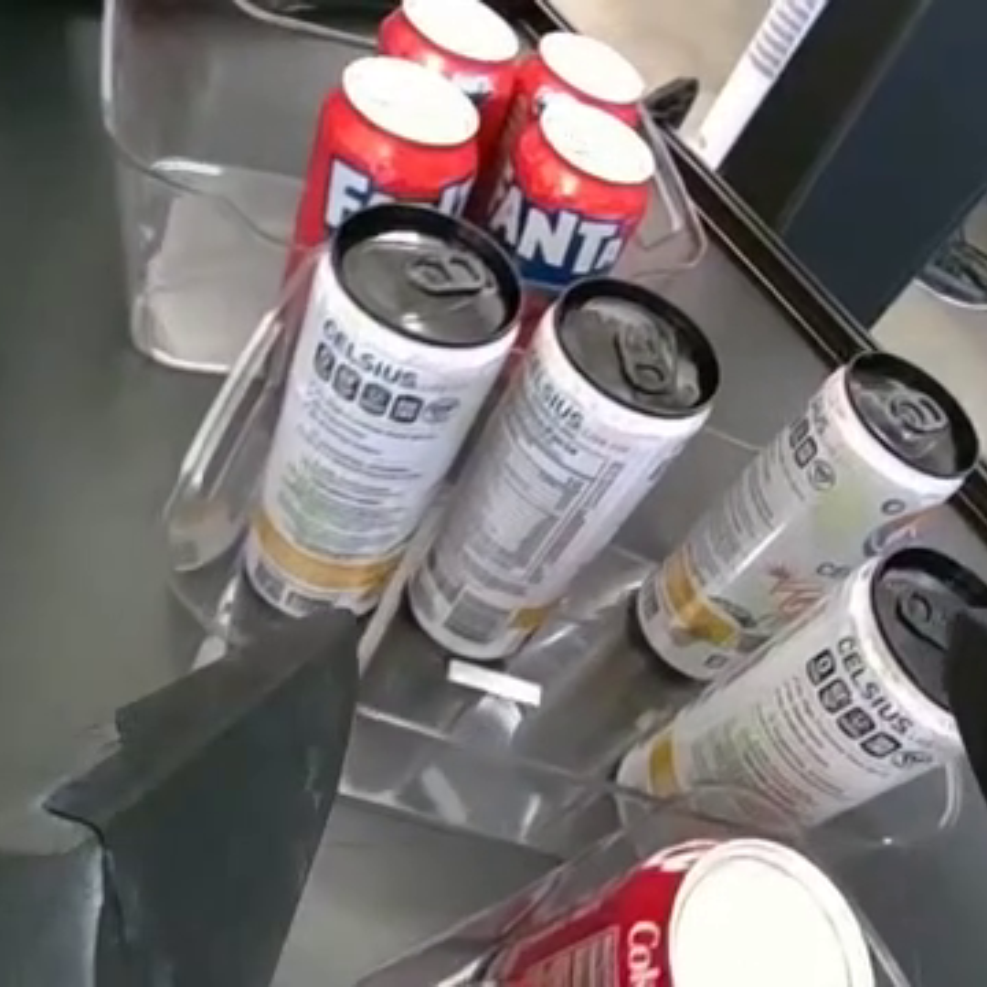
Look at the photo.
1. I need to line up with the red Coca-Cola can @ (722, 917). How far sideways?
A. right by 27mm
B. left by 27mm
A.
2. Up or down, in the image from the gripper's camera, to point the fingers at the red soda can @ (568, 204)?
A. up
B. down
A.
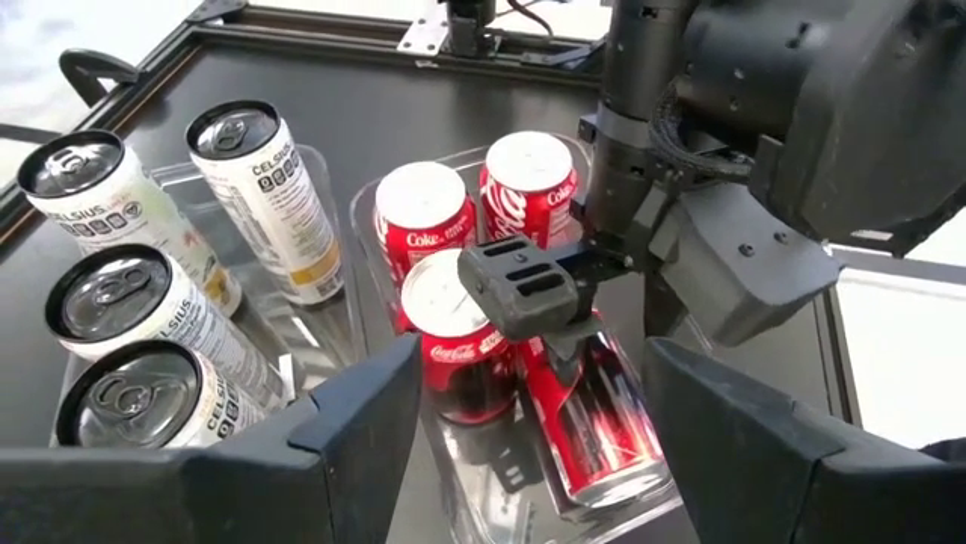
3. I need to line up with the red Coca-Cola can @ (471, 355). How far sideways in millimeters?
Left by 19mm
4. Up or down, in the image from the gripper's camera, to point the fingers at the red cola can @ (601, 414)?
A. up
B. down
B.
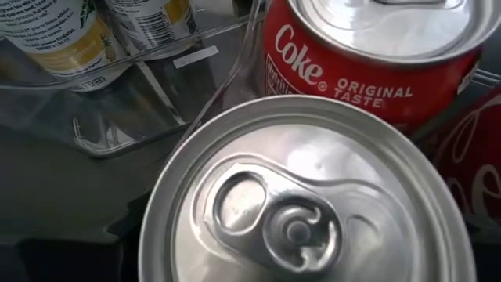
5. I need to line up with the red Coca-Cola can @ (333, 43). How far sideways in millimeters?
Right by 12mm
6. Up or down, in the image from the gripper's camera, to point the fingers at the red Coca-Cola can @ (333, 43)?
A. up
B. down
A.
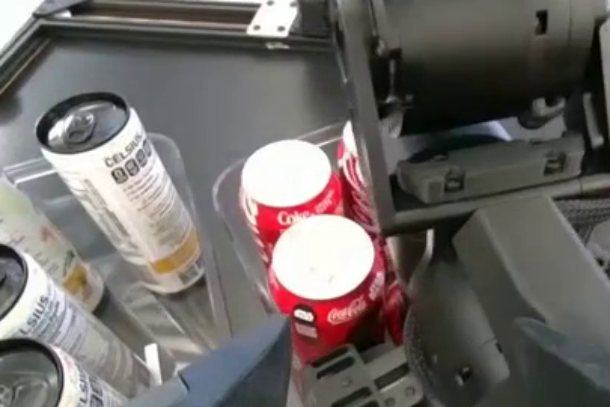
7. I need to line up with the red Coca-Cola can @ (289, 180). How far sideways?
A. left by 59mm
B. right by 59mm
A.
